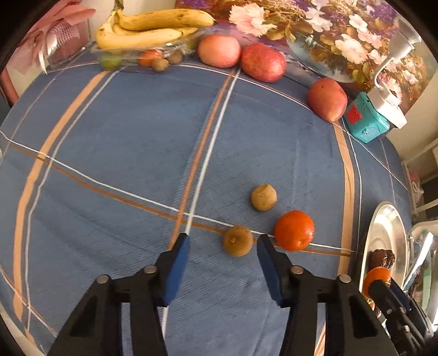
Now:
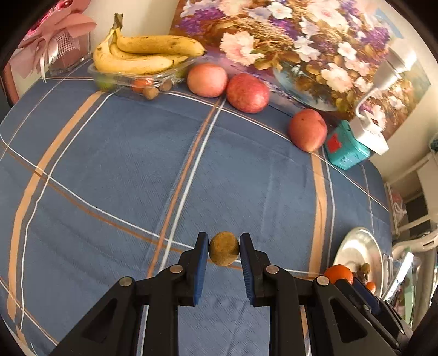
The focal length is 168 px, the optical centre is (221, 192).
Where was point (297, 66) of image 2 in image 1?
[311, 36]
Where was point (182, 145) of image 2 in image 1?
[199, 111]
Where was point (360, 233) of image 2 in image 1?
[387, 208]
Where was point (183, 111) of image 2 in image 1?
[197, 80]
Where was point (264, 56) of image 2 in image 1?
[276, 27]
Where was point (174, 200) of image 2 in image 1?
[194, 168]
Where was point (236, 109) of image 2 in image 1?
[252, 78]
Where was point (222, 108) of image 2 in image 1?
[238, 77]
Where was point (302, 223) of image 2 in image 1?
[332, 194]
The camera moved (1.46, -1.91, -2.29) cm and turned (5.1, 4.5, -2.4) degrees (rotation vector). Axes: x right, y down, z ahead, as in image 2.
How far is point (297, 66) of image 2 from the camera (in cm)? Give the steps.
In image 1: (311, 36)
Lens distortion: too large to triangulate
Depth by eye ≈ 22.8 cm
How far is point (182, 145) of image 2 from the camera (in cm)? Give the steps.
In image 1: (199, 111)
Lens distortion: too large to triangulate
Depth by eye ≈ 21.0 cm
